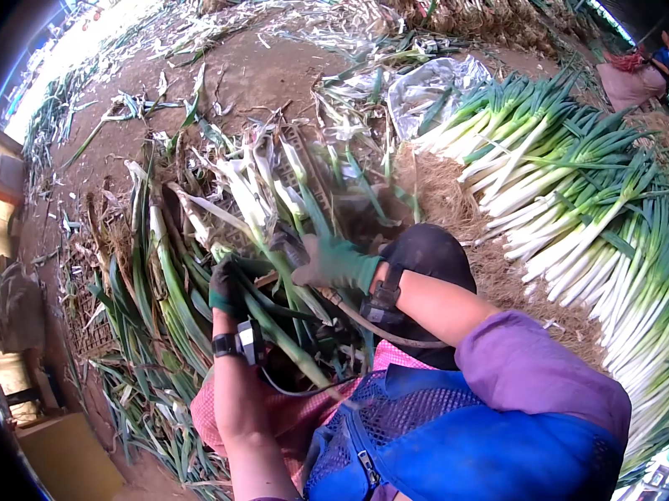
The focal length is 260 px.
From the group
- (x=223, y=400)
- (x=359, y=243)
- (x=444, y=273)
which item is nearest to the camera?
(x=223, y=400)

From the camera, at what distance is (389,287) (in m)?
0.352

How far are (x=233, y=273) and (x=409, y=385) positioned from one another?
33.6 centimetres

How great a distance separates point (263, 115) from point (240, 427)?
103.3cm

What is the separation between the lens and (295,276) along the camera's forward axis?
40.2 cm

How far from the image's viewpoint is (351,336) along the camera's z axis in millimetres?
746

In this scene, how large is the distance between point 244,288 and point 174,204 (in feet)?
1.256

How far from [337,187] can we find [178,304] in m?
0.631

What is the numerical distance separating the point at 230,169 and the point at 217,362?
18.14 inches

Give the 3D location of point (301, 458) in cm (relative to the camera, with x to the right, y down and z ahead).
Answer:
(-6.9, 37.1, 34.7)

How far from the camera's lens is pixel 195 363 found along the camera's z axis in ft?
1.790

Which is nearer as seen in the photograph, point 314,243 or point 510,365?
point 510,365

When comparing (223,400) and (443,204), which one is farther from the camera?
(443,204)

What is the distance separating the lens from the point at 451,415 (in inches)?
8.09

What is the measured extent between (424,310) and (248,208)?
43.7 cm

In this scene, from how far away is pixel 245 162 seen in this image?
1.991 feet

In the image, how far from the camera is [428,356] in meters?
0.402

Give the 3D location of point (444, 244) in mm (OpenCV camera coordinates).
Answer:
(175, -10, 386)

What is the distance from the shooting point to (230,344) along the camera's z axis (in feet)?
1.191

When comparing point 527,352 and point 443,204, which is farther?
point 443,204

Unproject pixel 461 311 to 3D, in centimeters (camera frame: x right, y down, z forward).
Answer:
(17.8, 8.5, 32.4)

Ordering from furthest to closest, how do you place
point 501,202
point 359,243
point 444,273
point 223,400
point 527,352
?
point 359,243, point 501,202, point 444,273, point 223,400, point 527,352

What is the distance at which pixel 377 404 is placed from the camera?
27.2cm
